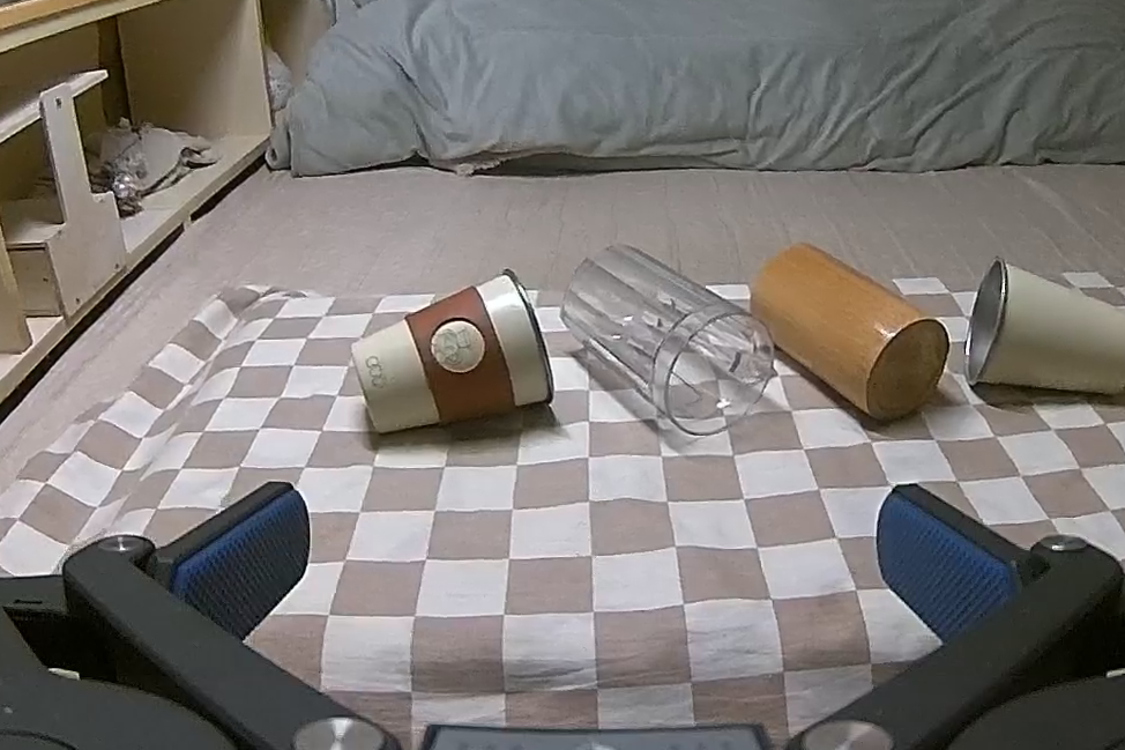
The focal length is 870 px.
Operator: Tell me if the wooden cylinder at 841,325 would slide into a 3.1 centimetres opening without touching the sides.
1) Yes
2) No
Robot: 2)
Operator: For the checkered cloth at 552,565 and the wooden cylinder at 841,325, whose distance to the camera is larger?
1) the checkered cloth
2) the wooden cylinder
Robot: 2)
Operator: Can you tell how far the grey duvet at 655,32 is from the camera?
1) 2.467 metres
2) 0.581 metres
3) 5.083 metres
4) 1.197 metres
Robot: 4)
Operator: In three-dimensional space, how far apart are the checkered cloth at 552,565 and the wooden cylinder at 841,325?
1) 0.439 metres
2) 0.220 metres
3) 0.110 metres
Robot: 2)
